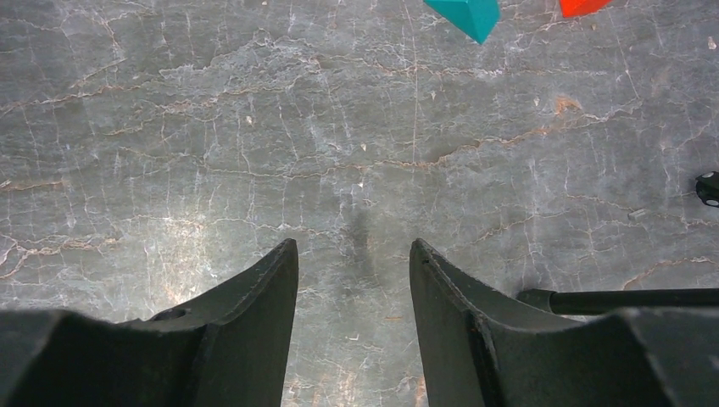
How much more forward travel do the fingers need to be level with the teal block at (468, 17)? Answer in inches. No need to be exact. 6
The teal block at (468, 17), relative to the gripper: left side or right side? right
